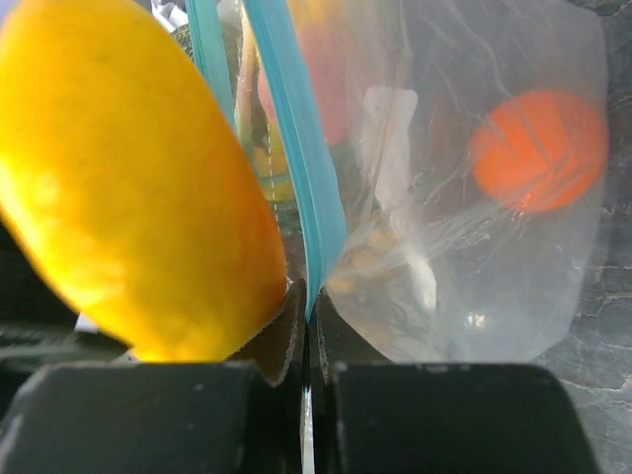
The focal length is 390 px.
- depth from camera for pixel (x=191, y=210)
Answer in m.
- 0.093 meters
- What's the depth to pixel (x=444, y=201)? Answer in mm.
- 314 millimeters
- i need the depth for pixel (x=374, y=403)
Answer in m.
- 0.032 meters
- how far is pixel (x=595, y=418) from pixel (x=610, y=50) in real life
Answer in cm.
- 26.6 centimeters
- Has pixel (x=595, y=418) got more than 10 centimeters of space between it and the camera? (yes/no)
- yes
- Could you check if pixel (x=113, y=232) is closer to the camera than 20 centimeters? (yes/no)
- yes
